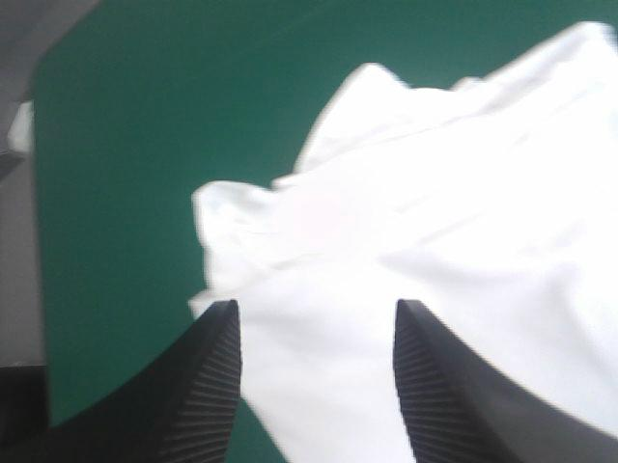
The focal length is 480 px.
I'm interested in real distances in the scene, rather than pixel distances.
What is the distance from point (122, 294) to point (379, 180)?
234 mm

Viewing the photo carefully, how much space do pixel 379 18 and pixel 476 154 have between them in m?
0.13

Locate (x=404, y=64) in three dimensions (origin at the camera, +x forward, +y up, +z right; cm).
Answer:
(30.8, 9.3, 6.2)

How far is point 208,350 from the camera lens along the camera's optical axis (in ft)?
0.30

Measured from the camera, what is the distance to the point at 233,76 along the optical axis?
0.39 metres

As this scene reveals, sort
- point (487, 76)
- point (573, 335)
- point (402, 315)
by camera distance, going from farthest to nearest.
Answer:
point (487, 76)
point (573, 335)
point (402, 315)

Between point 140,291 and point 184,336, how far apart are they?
0.30 metres

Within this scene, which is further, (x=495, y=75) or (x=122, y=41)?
(x=122, y=41)

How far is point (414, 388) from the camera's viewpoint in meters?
0.10

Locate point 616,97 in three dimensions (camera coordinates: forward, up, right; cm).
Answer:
(23.7, 5.5, 15.2)

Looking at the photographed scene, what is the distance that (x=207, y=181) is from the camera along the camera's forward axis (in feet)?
1.22

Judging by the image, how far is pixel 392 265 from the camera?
0.902 ft

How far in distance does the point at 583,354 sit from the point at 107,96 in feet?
1.46

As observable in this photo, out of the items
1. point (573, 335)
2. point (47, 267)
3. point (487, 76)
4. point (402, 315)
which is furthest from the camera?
point (47, 267)

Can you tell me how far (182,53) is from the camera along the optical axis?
1.408 ft

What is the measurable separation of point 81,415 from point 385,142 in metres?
0.25

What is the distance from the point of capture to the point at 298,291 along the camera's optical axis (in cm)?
30.1

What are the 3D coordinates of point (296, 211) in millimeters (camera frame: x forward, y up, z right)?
(317, -2, -7)

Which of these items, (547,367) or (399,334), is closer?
(399,334)

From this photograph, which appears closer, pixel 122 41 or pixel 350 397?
pixel 350 397

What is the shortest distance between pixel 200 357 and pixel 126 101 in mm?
414

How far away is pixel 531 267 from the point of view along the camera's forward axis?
23.6 cm

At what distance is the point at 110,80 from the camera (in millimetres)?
476
